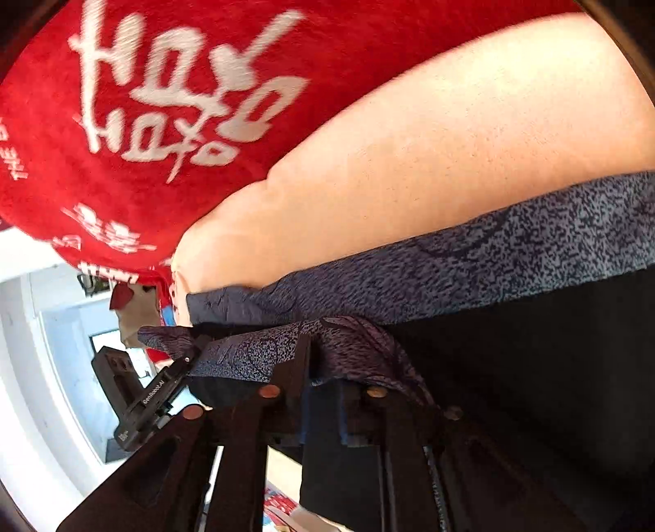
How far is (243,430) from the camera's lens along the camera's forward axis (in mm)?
59

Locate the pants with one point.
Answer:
(471, 262)

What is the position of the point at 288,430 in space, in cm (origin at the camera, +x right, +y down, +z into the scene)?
(-1.1, 4.5, 6.6)

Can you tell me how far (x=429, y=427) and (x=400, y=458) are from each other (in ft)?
0.064

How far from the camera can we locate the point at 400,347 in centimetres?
10.5

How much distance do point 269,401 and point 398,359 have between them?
0.056m

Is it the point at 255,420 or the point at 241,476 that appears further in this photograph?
the point at 255,420

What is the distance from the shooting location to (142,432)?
0.451 feet

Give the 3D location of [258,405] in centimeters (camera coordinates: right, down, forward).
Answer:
(-2.0, 3.9, 7.0)

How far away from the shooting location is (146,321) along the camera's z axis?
3.373ft

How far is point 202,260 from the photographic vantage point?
0.828 ft

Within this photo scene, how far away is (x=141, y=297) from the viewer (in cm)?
102.4

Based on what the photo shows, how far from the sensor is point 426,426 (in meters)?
0.063

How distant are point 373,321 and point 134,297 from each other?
1.344 meters

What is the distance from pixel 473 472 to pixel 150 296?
1.322 metres

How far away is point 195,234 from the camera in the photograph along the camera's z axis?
0.816ft
